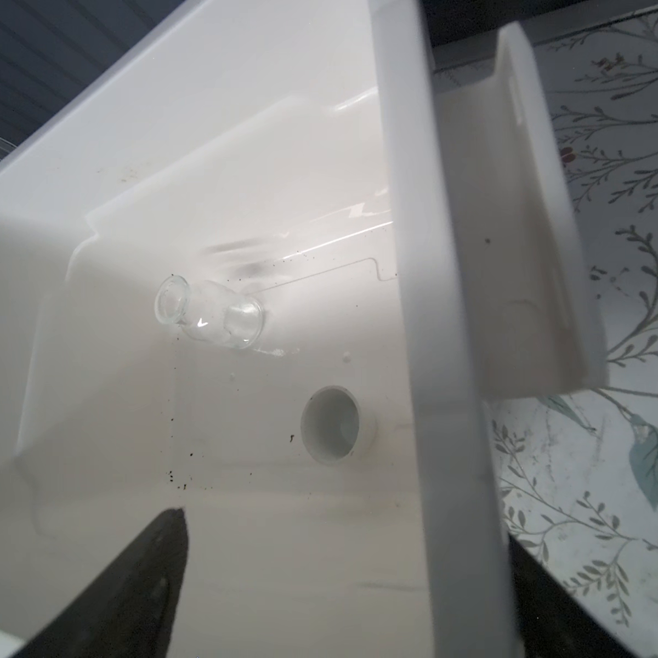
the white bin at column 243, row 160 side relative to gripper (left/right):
left
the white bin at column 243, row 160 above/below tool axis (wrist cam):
68 mm up
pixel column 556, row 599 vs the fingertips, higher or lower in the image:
lower
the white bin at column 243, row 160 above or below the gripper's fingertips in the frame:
above
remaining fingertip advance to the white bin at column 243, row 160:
171 mm
